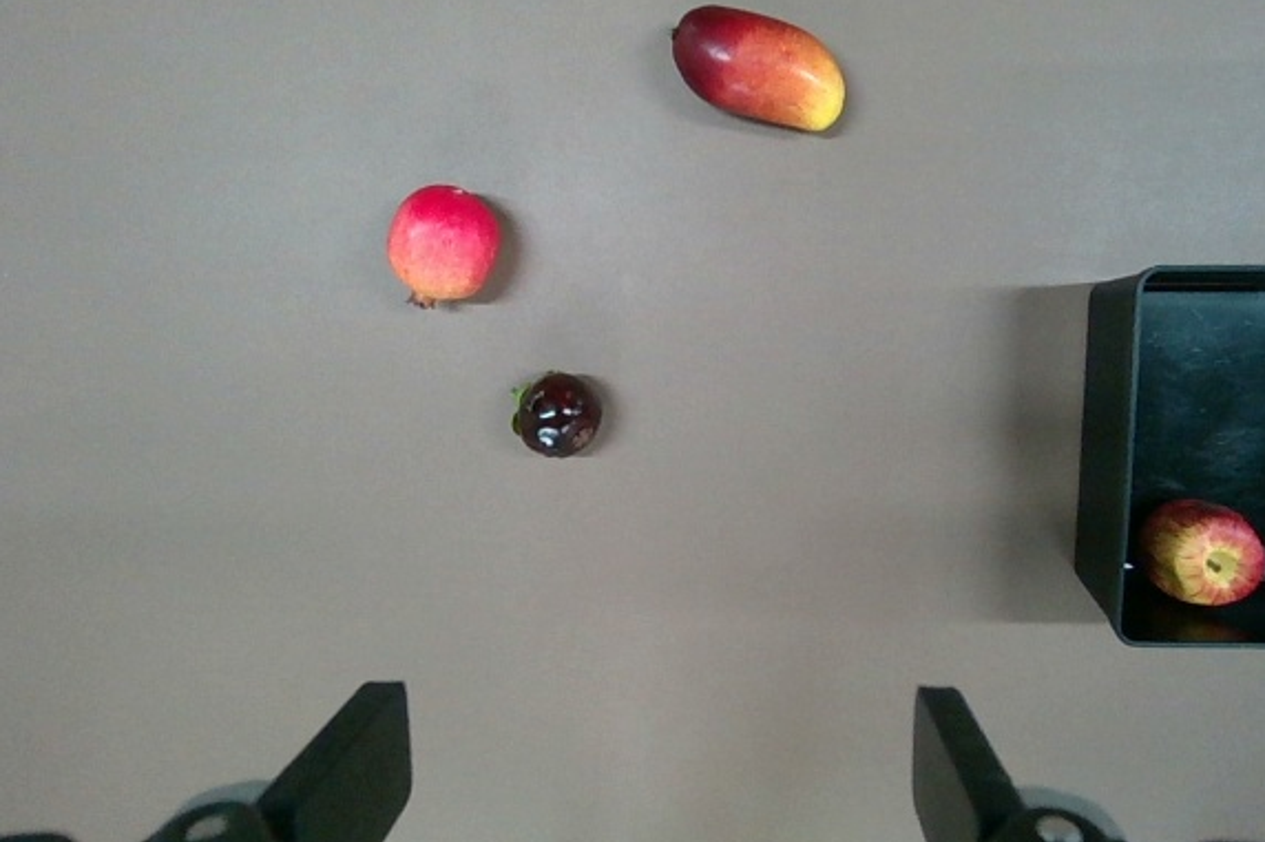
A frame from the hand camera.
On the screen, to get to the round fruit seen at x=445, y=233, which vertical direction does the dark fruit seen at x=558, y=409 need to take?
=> Up.
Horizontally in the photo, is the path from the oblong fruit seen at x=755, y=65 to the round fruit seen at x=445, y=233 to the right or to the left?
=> Left.
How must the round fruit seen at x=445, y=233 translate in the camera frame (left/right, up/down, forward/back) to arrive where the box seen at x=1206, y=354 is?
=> 534 mm to the right, 78 mm down and 44 mm forward.
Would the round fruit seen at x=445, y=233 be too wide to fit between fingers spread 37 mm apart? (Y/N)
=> Y.
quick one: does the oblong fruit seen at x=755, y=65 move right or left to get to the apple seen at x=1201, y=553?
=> Right.
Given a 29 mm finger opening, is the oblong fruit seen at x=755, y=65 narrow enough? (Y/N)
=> N.
